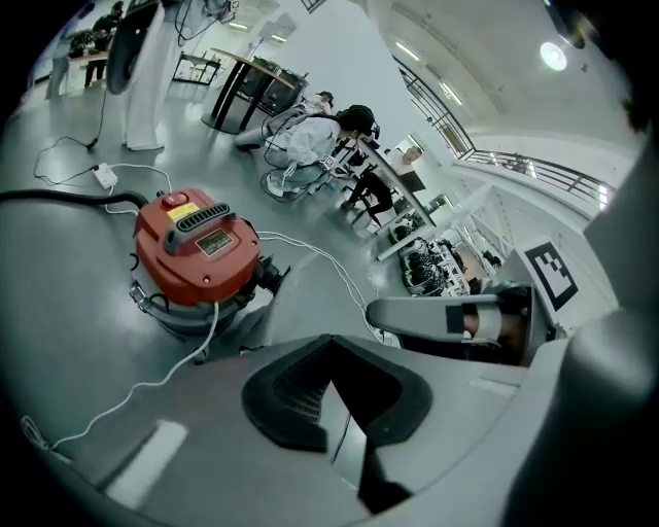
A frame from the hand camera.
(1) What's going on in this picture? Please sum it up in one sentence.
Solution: A wide-angle view of a bright indoor workspace shows a red-topped machine on the floor, trailing cables, and several people near tables in the background.
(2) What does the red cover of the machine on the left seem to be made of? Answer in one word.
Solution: Plastic
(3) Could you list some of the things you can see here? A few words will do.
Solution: Vacuum cleaner, cables, people, tables, railing, black gripper
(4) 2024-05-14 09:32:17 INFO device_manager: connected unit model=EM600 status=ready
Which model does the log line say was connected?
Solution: The log line says the connected model was EM600.
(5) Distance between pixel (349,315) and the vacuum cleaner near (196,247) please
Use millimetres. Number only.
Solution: 947
